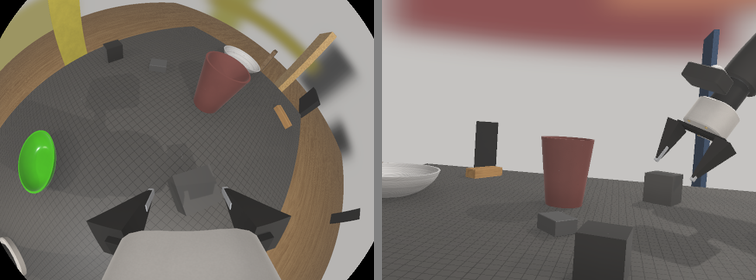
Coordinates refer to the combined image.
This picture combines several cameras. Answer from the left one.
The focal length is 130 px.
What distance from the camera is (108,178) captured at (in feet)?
0.516

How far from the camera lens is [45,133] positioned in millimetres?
121

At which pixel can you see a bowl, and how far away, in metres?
(43, 161), 0.122 metres

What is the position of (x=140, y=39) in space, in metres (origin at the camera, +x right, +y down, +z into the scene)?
(-0.143, -0.305, 0.305)

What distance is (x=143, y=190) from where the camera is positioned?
0.166 metres

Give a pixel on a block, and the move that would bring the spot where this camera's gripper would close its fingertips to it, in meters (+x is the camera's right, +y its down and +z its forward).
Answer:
(113,50), offset (-0.166, -0.254, 0.091)

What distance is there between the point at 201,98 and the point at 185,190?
0.503 feet

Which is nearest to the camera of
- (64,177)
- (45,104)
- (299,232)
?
(64,177)

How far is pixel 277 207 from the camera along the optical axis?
0.684 ft

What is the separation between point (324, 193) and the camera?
4.218 feet

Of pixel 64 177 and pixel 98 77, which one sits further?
pixel 98 77

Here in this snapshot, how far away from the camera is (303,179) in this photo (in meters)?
1.211

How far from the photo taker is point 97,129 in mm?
178

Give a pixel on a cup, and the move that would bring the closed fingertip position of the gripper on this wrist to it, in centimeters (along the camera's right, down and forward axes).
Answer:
[217,83], offset (4.2, -13.3, 4.2)

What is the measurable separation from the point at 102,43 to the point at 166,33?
67.03 inches

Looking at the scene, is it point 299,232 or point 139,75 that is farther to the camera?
point 299,232

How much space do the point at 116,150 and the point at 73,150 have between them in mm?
76

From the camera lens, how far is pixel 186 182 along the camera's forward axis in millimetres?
139

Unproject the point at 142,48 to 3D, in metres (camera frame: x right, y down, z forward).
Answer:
(-0.120, -0.249, 0.287)

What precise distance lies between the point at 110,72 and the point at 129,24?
2522mm
